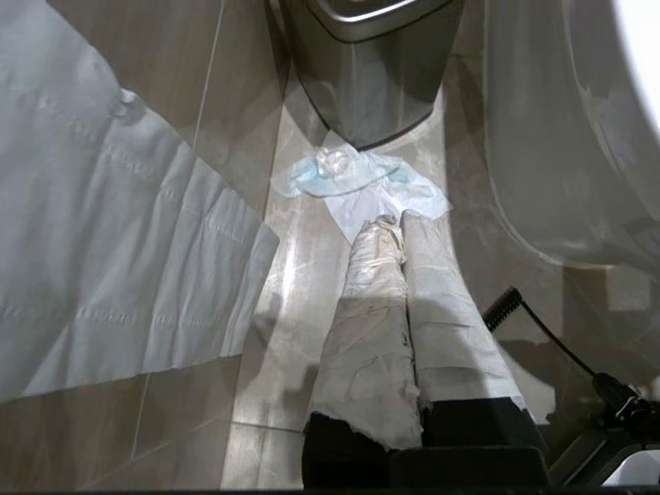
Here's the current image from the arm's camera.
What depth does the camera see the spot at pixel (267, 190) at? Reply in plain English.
The camera is separated from the spot at pixel (267, 190) by 695mm.
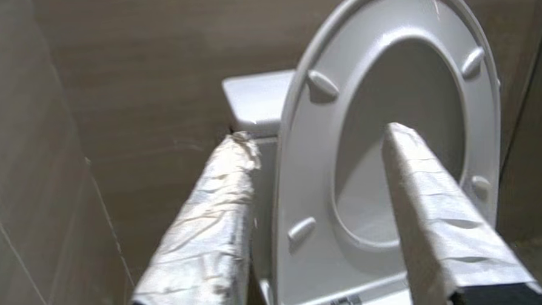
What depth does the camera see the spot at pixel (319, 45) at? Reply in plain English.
The camera is separated from the spot at pixel (319, 45) by 462mm.
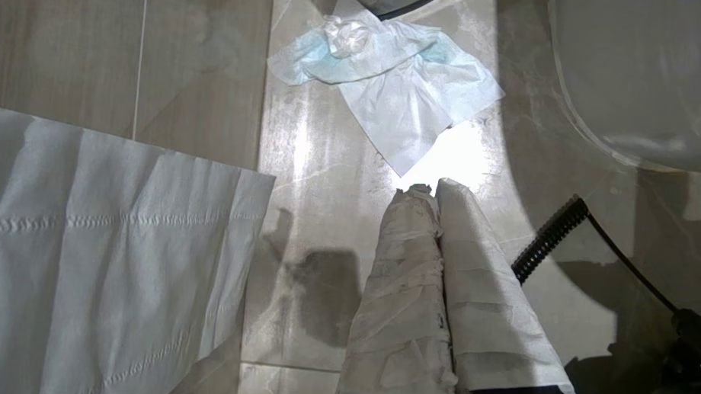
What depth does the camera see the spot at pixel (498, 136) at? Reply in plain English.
The camera is separated from the spot at pixel (498, 136) by 577mm.
